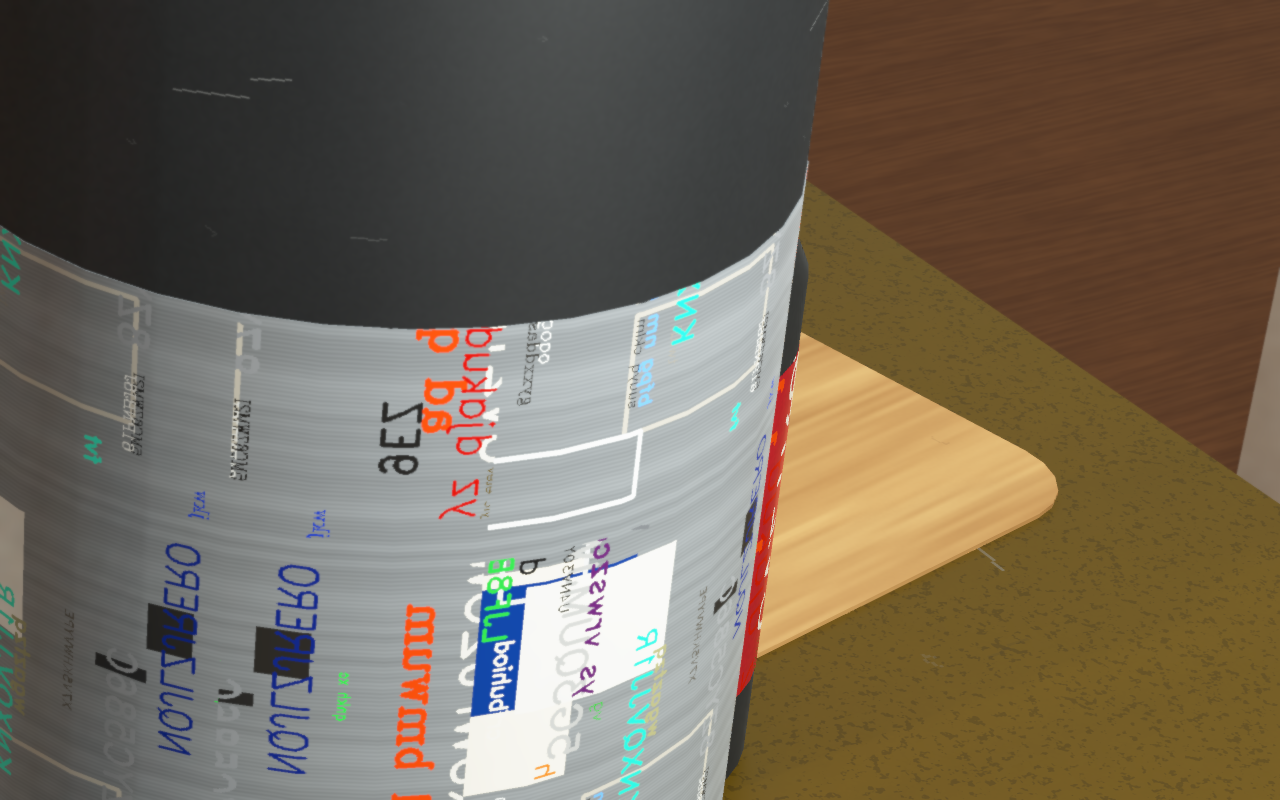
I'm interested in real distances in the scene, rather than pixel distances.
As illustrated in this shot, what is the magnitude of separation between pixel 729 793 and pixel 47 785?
0.634ft

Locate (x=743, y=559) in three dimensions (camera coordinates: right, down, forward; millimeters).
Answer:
(11, 16, 366)

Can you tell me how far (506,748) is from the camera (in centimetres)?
34.7

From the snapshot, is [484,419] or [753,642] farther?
[753,642]

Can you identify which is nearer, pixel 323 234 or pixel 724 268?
pixel 323 234

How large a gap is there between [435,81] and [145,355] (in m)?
0.04

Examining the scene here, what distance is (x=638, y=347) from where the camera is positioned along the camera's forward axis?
331mm

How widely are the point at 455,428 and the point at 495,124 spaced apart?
30 mm

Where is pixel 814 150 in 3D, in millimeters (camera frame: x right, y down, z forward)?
(113, -162, 2340)

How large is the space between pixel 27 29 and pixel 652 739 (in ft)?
0.32

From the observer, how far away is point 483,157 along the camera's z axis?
1.028 ft

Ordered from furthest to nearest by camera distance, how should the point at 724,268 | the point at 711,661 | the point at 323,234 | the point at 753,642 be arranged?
the point at 753,642
the point at 711,661
the point at 724,268
the point at 323,234

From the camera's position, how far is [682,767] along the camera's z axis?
36.7 cm

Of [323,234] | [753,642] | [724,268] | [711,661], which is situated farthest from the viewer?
[753,642]

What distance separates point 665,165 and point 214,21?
4.3 centimetres

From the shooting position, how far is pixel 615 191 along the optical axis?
0.32m

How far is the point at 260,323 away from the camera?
12.59 inches

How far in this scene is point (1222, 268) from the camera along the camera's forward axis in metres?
2.25

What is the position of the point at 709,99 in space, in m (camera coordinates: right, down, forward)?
(0.006, -0.027, 0.323)

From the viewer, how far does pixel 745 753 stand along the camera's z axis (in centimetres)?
54.1

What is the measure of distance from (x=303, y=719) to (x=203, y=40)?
6.9 cm

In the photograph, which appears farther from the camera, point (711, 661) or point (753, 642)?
point (753, 642)

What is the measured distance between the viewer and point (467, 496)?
0.33 meters
